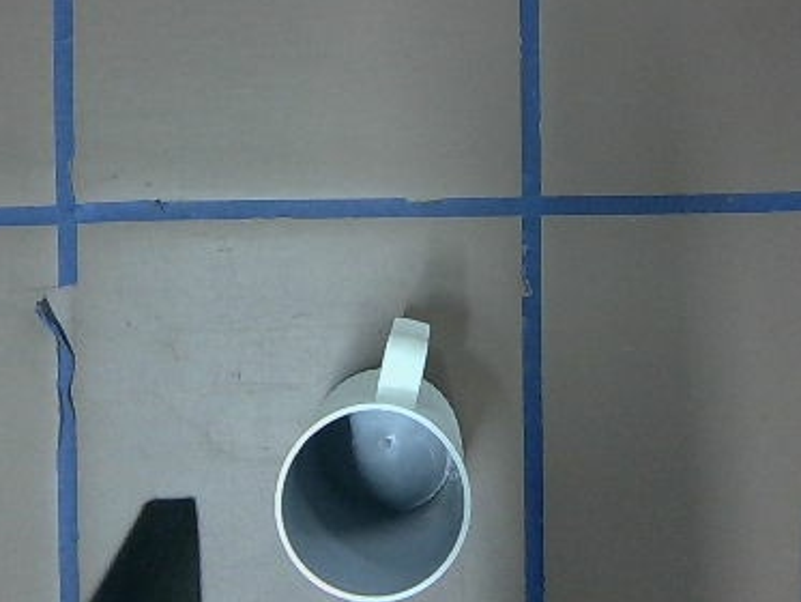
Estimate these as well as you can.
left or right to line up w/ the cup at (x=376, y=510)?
left
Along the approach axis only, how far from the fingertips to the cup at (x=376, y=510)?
33.4 cm
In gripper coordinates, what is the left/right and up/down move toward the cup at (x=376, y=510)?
3.6 cm to the left / 15.8 cm down
